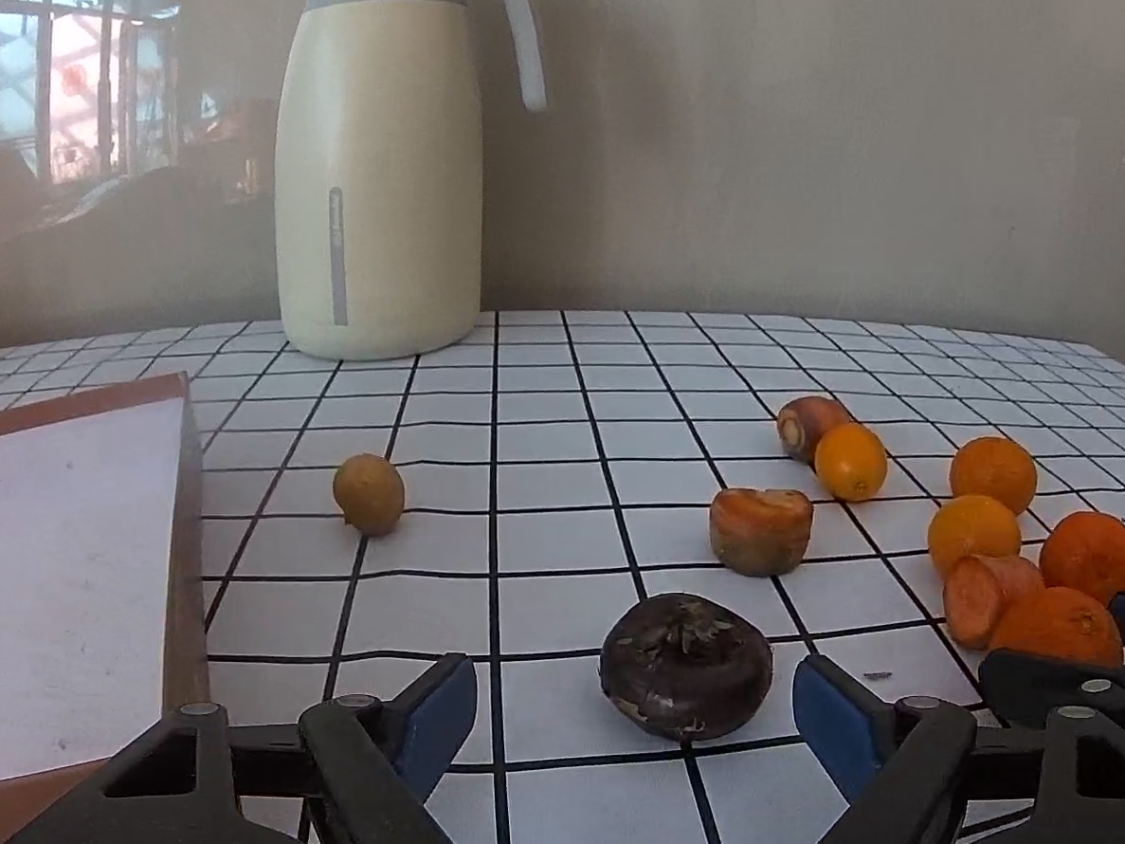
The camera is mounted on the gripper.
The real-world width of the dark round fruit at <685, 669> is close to 4 cm.
